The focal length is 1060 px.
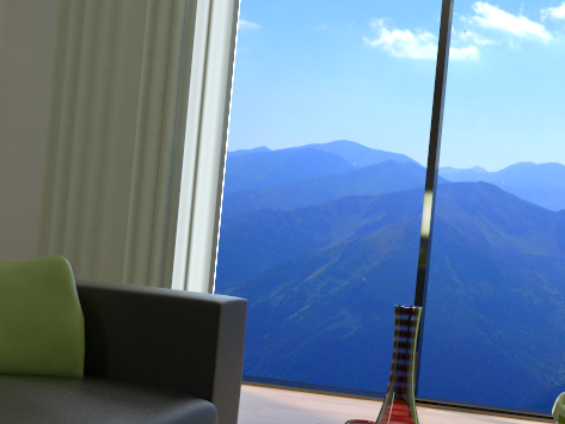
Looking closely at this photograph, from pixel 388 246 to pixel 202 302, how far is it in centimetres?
846

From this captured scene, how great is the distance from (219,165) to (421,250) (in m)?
1.12

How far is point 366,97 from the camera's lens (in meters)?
11.5

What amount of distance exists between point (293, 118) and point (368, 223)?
4.57 feet

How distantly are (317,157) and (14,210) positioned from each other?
586 centimetres

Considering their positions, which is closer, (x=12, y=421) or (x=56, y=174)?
(x=12, y=421)

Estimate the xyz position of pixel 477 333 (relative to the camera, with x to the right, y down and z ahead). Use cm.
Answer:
(210, 132, 1129)

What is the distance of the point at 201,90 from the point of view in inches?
219

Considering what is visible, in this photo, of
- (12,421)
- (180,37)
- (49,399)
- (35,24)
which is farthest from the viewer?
(35,24)

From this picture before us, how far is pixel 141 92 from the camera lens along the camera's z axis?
564 centimetres

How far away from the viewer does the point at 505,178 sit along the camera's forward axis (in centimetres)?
1126

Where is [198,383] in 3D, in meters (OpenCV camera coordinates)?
(-0.24, 0.50, 3.12)

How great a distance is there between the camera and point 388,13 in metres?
11.5

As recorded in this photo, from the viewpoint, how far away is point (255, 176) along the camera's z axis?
11396 mm

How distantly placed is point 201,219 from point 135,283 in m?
0.49

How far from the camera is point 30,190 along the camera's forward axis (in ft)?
19.5

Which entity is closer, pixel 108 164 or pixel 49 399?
pixel 49 399

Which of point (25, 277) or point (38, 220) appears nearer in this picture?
point (25, 277)

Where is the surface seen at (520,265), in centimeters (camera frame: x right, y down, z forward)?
(255, 58, 1119)

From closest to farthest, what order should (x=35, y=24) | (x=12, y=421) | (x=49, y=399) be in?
(x=12, y=421) → (x=49, y=399) → (x=35, y=24)

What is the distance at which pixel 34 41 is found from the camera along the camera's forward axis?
5970 mm

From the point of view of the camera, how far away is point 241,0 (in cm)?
1130

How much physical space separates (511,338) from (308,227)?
2500 mm
